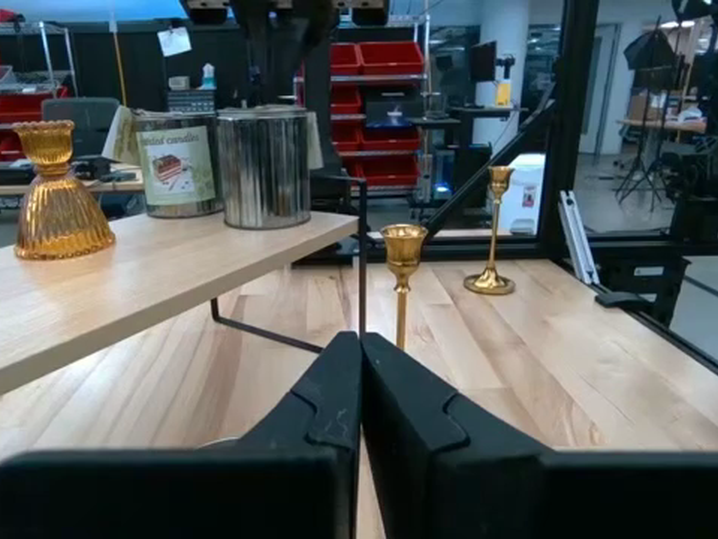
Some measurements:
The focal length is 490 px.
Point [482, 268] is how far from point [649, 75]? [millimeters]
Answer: Estimated: 3940 mm.
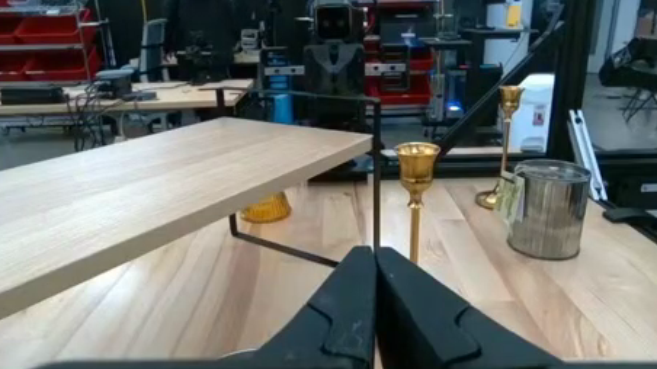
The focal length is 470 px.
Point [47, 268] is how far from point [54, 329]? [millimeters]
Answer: Estimated: 246 mm.
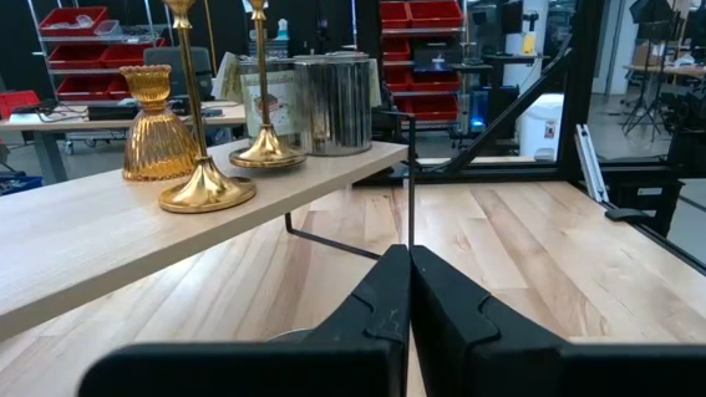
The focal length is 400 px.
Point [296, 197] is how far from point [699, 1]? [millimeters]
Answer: Estimated: 5417 mm.
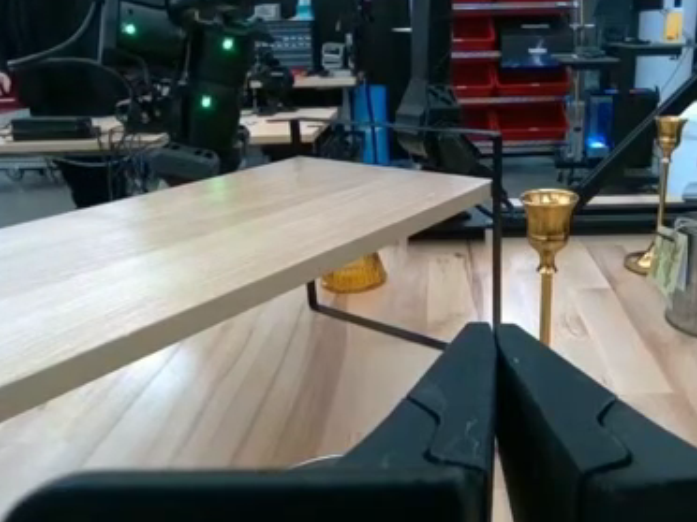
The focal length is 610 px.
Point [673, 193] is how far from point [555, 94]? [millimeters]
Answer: Estimated: 2580 mm.
